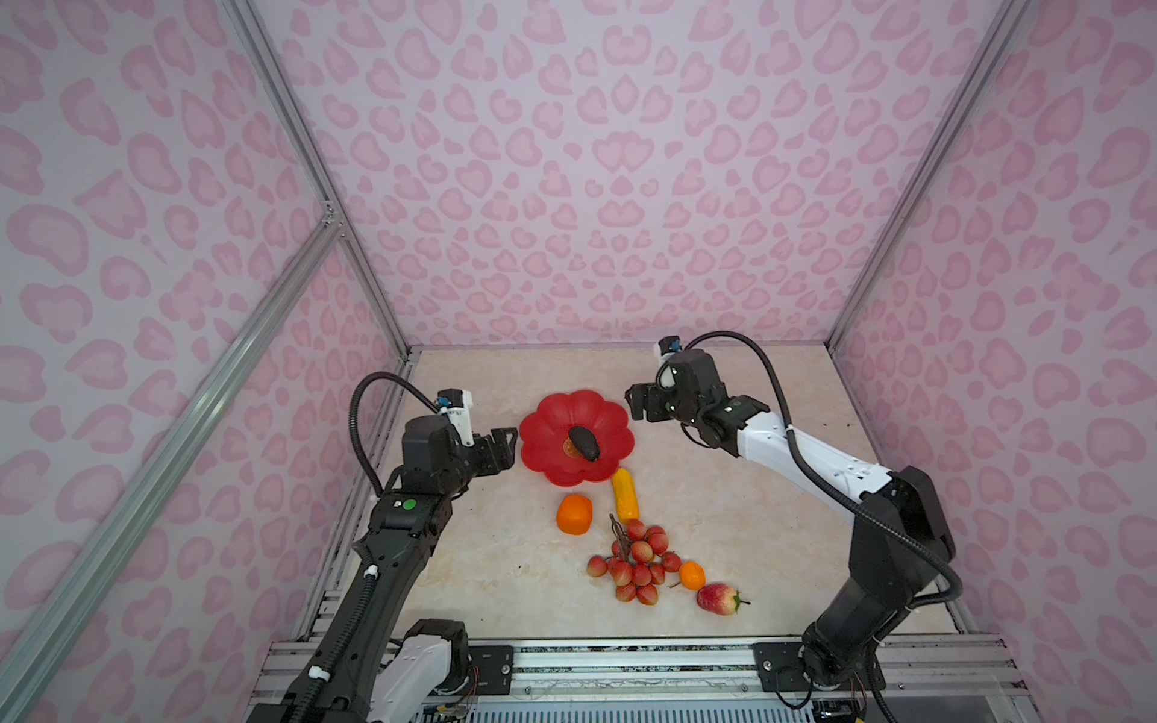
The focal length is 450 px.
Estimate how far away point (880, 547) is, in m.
0.45
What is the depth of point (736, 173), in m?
0.92
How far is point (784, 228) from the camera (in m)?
1.01
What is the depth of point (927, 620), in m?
0.81
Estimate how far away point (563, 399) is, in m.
1.06
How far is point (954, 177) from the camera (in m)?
0.86
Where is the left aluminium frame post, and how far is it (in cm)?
(332, 206), 92.2 cm
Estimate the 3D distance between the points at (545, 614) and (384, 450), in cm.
54.1
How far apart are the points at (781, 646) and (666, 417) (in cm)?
43.1
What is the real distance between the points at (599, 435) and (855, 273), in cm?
74.0
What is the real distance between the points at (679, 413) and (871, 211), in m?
0.67
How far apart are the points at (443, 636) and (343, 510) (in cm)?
48.8
